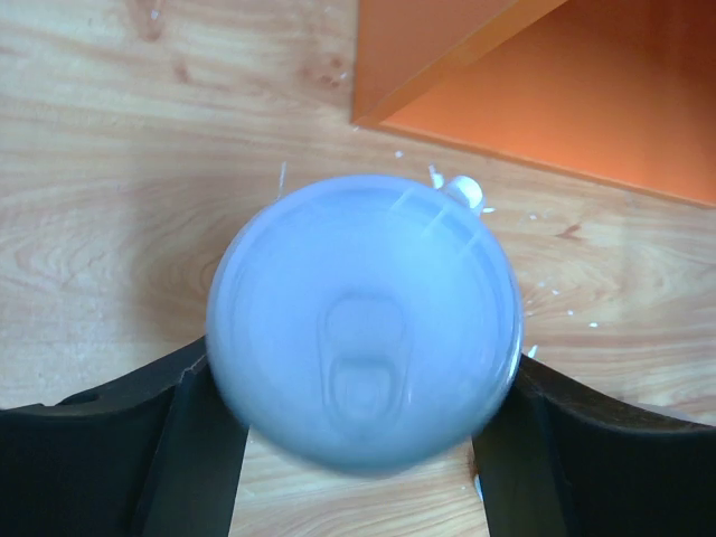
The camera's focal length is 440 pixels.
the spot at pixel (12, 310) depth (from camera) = 0.17 metres.
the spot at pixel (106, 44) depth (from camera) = 0.19 metres.
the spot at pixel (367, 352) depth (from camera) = 0.09 metres.
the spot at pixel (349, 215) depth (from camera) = 0.10 metres.
